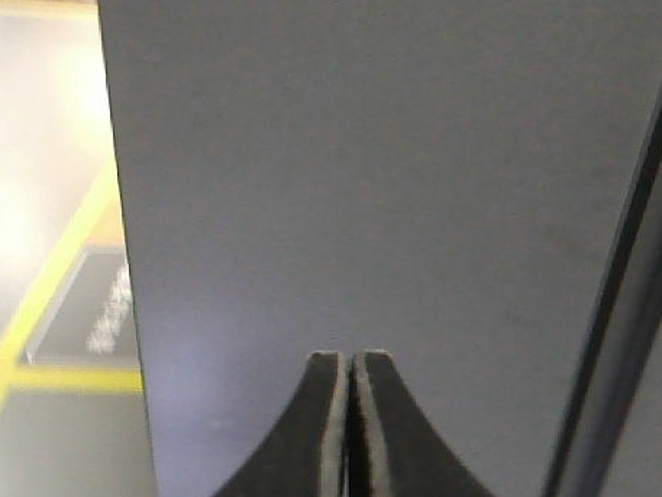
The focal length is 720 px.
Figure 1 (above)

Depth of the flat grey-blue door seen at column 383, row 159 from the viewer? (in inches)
20.8 in
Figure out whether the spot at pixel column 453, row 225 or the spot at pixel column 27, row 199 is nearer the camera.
the spot at pixel column 453, row 225
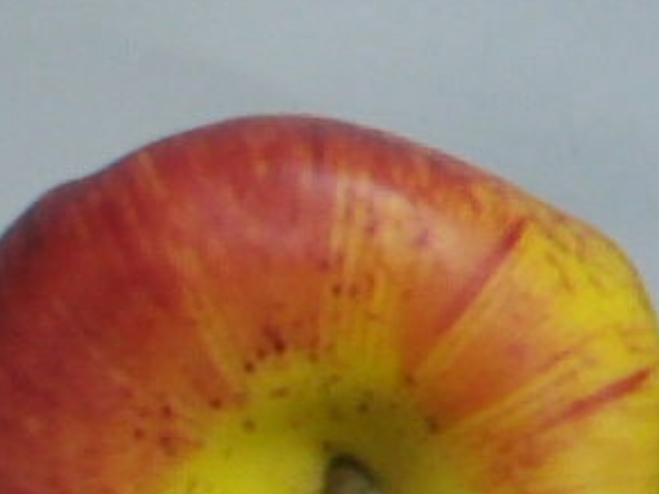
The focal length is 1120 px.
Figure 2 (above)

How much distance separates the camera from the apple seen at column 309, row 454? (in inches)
3.7 in
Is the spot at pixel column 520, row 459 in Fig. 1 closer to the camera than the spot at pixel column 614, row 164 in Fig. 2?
nope
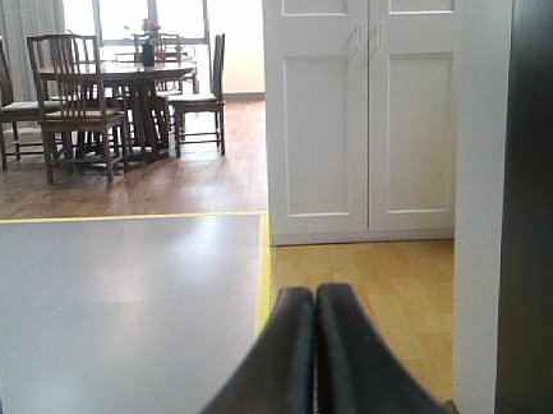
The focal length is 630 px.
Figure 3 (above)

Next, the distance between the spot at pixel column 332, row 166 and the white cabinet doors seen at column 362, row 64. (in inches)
20.8 in
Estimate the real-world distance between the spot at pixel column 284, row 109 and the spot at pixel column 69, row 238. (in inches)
51.0 in
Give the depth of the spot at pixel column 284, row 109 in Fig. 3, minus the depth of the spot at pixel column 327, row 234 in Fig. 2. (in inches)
118.3 in
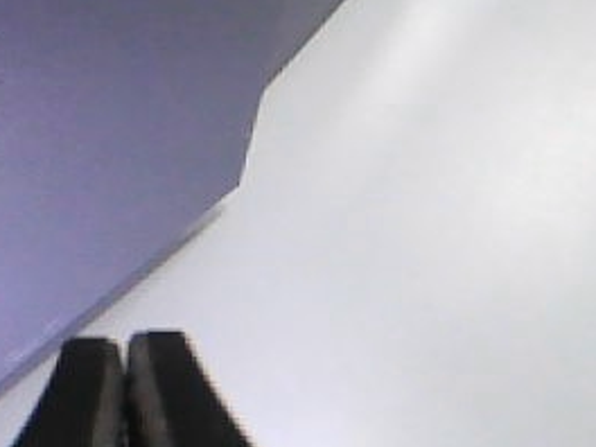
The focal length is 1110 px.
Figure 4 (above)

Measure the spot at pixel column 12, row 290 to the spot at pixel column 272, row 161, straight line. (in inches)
16.4 in
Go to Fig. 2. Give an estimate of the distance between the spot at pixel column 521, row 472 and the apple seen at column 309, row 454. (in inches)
0.9 in
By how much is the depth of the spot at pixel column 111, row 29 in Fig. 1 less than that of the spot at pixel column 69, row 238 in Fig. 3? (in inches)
114.2 in
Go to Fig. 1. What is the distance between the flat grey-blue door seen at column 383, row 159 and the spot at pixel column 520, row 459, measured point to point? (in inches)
14.0 in
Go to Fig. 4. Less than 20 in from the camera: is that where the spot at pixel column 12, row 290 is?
nope
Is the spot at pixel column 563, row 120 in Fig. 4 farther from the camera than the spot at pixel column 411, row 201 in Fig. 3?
nope
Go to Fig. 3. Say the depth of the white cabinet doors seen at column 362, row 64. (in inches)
119.4 in
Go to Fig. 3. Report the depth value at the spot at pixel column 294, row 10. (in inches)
116.5 in
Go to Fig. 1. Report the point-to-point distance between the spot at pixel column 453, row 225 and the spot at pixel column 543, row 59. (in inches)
5.6 in
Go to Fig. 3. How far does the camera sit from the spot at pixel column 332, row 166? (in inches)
125.6 in
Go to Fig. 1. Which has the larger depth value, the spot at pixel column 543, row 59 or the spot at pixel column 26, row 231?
the spot at pixel column 26, row 231
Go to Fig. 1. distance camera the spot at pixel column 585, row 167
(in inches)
21.1 in
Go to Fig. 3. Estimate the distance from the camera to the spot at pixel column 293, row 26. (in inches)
117.2 in
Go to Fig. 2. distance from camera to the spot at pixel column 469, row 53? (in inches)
9.8 in
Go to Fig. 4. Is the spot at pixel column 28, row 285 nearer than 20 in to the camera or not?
nope
